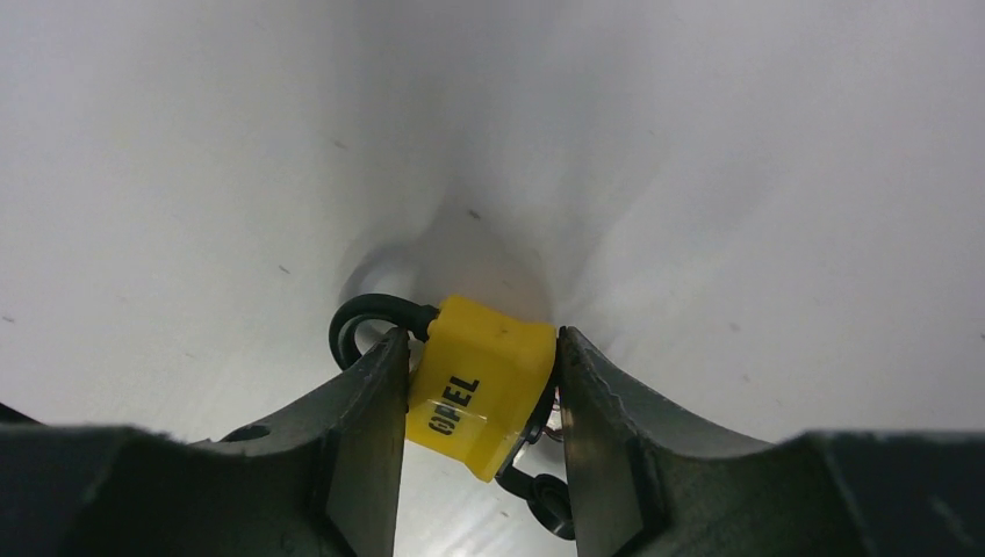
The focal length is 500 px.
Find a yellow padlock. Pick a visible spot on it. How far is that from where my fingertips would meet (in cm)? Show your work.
Where the fingertips would meet: pixel (484, 337), depth ≈ 15.0 cm
Yellow padlock: pixel (480, 377), depth ≈ 13.5 cm
Forward = object depth − fingertip depth = 13.5 − 15.0 = -1.5 cm
Right of the fingertips ≈ -0.1 cm
Down from the fingertips ≈ 0.9 cm
Distance = √(forward² + right² + down²) = √((-1.5)² + (-0.1)² + 0.9²) = 1.8 cm
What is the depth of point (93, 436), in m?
0.034
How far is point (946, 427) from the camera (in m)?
0.178
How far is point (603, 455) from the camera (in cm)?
8.5
